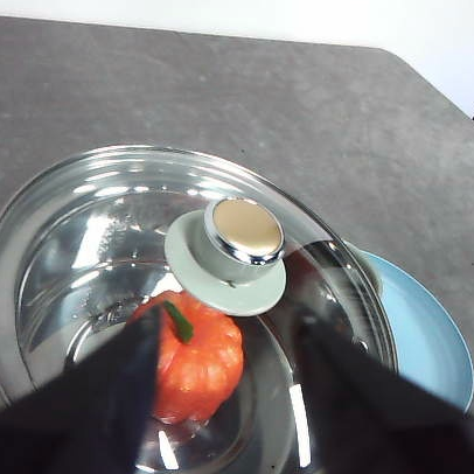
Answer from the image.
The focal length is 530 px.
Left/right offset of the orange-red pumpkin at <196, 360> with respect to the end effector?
1.9 cm left

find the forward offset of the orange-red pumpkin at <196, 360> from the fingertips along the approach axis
approximately 14.8 cm

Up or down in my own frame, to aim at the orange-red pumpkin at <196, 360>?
down

